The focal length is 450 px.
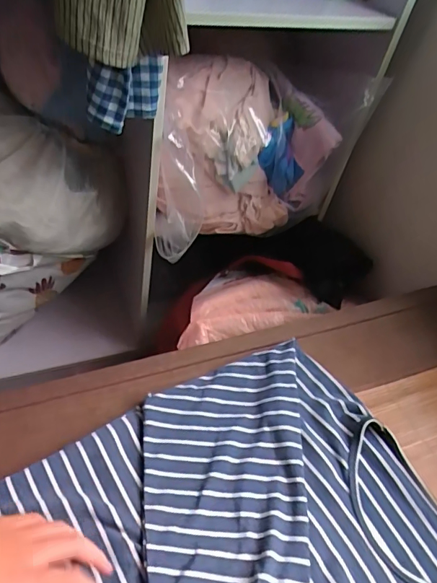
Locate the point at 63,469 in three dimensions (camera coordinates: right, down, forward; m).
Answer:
(-0.160, 0.183, 0.469)

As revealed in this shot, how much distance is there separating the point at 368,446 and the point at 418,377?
135 millimetres

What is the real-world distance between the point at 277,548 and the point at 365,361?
0.887 ft

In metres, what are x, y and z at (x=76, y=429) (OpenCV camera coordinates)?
(-0.162, 0.158, 0.521)

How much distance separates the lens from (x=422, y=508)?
0.491 metres

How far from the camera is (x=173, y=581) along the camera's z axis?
0.409 metres

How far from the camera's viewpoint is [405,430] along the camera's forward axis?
54.8 cm

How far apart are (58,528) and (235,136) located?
61.9 centimetres

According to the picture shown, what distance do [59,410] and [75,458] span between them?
2.97 inches

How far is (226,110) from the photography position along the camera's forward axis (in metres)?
0.767

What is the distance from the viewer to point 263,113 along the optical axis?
0.795 metres

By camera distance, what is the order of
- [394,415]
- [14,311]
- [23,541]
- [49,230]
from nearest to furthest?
1. [23,541]
2. [394,415]
3. [49,230]
4. [14,311]

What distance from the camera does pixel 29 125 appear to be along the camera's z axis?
0.813m

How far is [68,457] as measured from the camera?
1.570 ft

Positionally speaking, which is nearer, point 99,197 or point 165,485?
point 165,485

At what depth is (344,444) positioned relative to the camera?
0.527 meters

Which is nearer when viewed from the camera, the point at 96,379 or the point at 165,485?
the point at 165,485

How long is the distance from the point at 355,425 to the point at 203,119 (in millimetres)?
523

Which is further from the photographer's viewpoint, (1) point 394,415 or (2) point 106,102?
(2) point 106,102

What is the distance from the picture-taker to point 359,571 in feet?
1.435

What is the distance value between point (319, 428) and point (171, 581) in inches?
8.95

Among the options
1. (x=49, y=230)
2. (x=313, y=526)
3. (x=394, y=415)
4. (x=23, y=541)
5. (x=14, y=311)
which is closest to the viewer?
(x=23, y=541)

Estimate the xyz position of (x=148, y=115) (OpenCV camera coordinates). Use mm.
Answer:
(-100, -254, 656)
